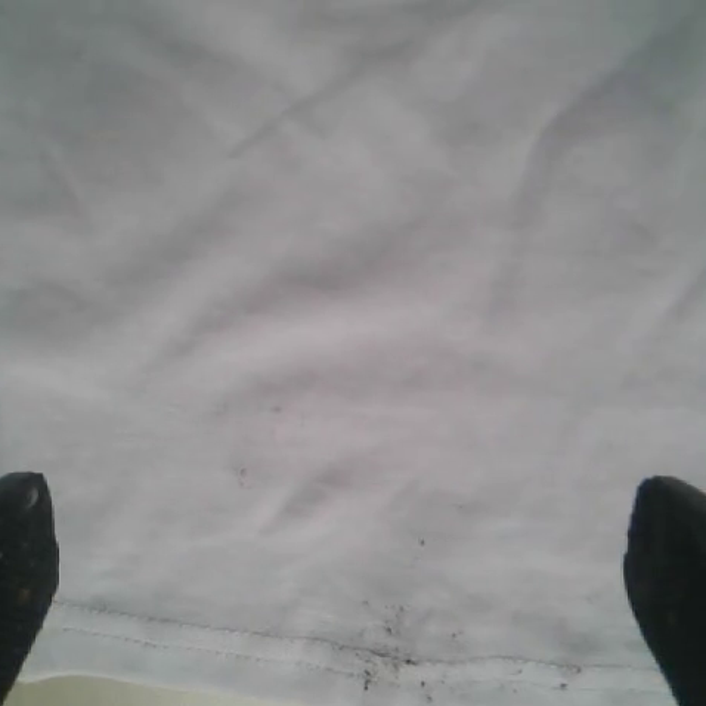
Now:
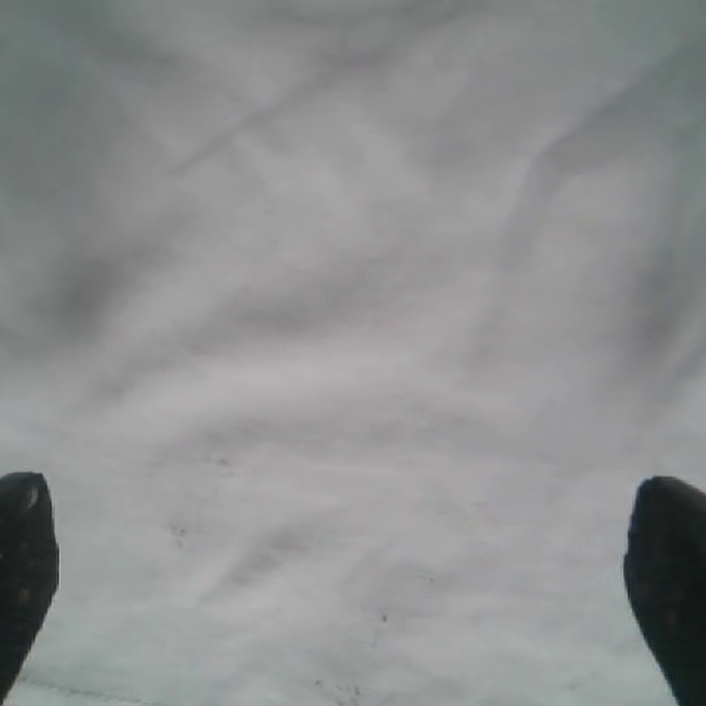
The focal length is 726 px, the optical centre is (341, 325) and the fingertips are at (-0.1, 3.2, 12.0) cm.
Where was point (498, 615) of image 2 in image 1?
[521, 536]
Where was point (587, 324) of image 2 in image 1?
[587, 276]
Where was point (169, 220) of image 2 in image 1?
[223, 198]
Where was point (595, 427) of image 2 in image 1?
[599, 367]
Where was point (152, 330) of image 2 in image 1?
[211, 295]
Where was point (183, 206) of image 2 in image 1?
[236, 185]
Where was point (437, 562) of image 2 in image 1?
[465, 491]
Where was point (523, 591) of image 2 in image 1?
[542, 514]
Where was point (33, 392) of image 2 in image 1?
[110, 353]
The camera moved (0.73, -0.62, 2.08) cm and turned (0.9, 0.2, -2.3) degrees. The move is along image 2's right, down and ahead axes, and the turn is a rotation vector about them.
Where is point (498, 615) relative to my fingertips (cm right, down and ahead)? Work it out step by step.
In image 1: (521, 536)
Lens distortion: small
Corrected for the turn = (521, 536) rotated by (-0.9, -0.2, 2.3) degrees = (510, 555)
Disparity in y = 555 - 615 = -60 px
Pixels from centre = 555 - 325 = 230 px
Depth = (focal length * move down - pixels from centre * move ahead) / disparity = (726 * (-0.62) - 230 * 2.08) / (-60) = (-450.12 - 478.4) / (-60) = -928.52 / (-60) = 15.5 cm
Right of the camera = (x - centre x) * depth / focal length = (498 - 341) * 15.5 / 726 = 3.4 cm
Down from the camera = (y - centre y) * depth / focal length = (615 - 325) * 15.5 / 726 = 6.2 cm
From the fingertips = (right, down, depth) - fingertips = (3.4, 6.2, 15.5) - (-0.1, 3.2, 12.0) = (3.5, 3.0, 3.5) cm
Would the fingertips close on that exact spot? no
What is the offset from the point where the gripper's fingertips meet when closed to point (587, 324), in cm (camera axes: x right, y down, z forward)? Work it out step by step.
In image 1: (587, 276)
Lens distortion: small
Corrected for the turn = (587, 276) rotated by (-0.9, -0.2, 2.3) degrees = (586, 297)
Disparity in y = 297 - 324 = -27 px
Pixels from centre = 297 - 325 = -28 px
Depth = (focal length * move down - pixels from centre * move ahead) / disparity = (726 * (-0.62) - (-28) * 2.08) / (-27) = (-450.12 - (-58.24)) / (-27) = -391.88 / (-27) = 14.5 cm
Right of the camera = (x - centre x) * depth / focal length = (587 - 341) * 14.5 / 726 = 4.9 cm
Down from the camera = (y - centre y) * depth / focal length = (324 - 325) * 14.5 / 726 = 0.0 cm
From the fingertips = (right, down, depth) - fingertips = (4.9, 0.0, 14.5) - (-0.1, 3.2, 12.0) = (5.0, -3.2, 2.5) cm
Would the fingertips close on that exact spot? no
